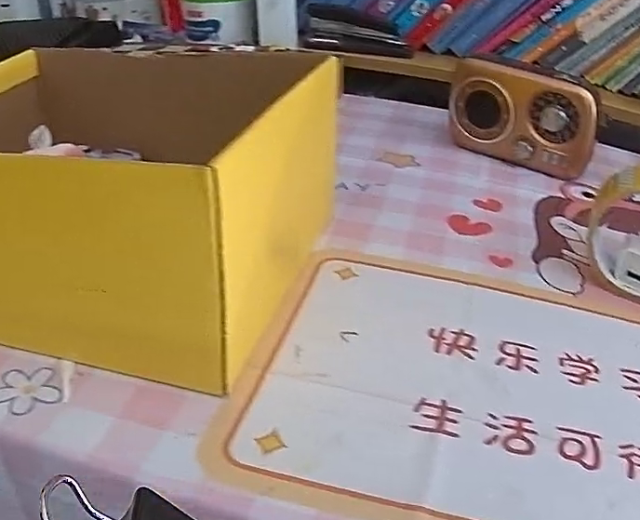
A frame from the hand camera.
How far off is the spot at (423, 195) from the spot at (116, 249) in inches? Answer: 11.9 inches
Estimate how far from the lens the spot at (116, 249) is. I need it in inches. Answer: 11.5 inches
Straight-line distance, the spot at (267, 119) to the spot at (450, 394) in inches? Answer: 6.2 inches
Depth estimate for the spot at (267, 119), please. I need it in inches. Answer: 12.6 inches
